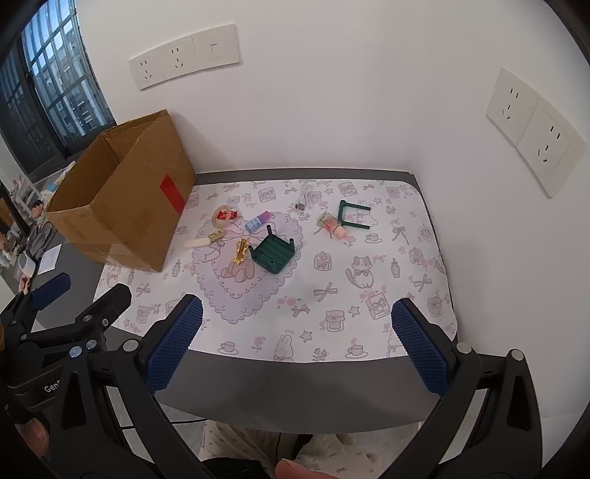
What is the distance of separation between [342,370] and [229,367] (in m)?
0.182

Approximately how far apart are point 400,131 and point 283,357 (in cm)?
52.1

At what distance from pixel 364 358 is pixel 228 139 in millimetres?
540

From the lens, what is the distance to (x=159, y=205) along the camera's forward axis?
40.9cm

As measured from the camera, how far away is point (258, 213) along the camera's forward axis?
48.9 centimetres

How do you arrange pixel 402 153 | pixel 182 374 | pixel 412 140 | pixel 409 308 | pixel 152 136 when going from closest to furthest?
pixel 409 308, pixel 182 374, pixel 152 136, pixel 412 140, pixel 402 153

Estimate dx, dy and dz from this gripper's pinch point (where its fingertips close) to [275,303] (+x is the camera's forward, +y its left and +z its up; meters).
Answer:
(0.248, 0.037, -0.085)

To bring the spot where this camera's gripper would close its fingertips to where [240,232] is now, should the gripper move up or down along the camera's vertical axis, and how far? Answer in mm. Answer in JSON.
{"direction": "up", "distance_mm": 38}

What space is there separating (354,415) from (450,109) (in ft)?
1.829

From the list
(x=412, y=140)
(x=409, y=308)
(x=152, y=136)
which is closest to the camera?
(x=409, y=308)

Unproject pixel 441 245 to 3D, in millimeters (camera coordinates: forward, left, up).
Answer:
(410, -307, -27)

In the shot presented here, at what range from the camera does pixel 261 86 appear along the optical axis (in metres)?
0.384

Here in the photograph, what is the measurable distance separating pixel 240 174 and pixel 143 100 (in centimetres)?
32.9

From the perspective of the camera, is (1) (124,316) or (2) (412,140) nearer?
(1) (124,316)

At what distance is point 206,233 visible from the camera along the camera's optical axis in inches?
18.50

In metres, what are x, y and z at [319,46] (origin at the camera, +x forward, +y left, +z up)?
(0.307, -0.041, 0.338)

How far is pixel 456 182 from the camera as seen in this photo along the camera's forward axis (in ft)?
1.124

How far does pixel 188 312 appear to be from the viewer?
91 mm

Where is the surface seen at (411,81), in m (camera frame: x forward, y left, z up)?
(0.341, -0.233, 0.306)

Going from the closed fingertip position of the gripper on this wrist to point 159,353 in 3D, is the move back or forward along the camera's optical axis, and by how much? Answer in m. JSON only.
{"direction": "back", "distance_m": 0.065}

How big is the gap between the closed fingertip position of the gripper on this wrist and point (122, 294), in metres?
0.123

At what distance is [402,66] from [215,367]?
0.647 meters

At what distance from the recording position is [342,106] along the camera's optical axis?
41.5cm

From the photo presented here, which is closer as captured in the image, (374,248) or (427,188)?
(374,248)

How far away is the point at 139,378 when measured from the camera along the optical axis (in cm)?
4.7

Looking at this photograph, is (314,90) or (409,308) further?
(314,90)

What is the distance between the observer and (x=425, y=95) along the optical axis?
1.170 feet
